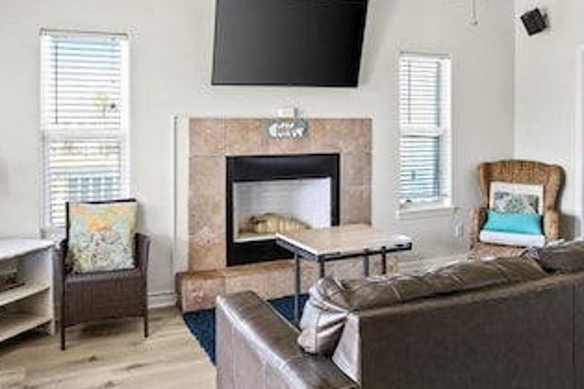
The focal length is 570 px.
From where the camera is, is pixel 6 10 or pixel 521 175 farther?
pixel 521 175

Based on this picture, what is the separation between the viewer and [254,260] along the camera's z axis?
473cm

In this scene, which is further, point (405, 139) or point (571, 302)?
point (405, 139)

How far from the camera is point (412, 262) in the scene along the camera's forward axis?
5.32 metres

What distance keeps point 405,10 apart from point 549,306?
3.68 m

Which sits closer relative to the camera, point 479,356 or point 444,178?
point 479,356

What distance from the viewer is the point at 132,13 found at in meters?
4.12

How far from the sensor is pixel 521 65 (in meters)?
5.55

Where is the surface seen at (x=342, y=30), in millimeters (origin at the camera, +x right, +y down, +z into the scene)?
(417, -1375, 4655)

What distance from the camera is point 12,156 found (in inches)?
154

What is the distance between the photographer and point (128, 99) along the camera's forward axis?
418cm

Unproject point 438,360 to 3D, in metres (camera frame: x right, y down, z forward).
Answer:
(0.46, 0.52, 1.87)

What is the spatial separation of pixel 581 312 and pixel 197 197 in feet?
9.70

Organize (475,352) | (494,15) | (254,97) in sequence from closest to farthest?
(475,352), (254,97), (494,15)

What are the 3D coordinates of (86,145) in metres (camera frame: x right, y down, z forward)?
(-1.49, -0.37, 4.17)

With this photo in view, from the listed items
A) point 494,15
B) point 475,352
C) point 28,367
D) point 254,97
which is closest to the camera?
point 475,352

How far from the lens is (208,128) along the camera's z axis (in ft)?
14.5

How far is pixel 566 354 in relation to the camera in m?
2.12

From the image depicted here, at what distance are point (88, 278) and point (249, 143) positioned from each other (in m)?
1.60

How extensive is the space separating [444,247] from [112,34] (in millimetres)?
3505

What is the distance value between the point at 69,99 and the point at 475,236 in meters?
3.58

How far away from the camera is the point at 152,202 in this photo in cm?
435

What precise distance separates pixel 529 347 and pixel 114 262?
2733 millimetres
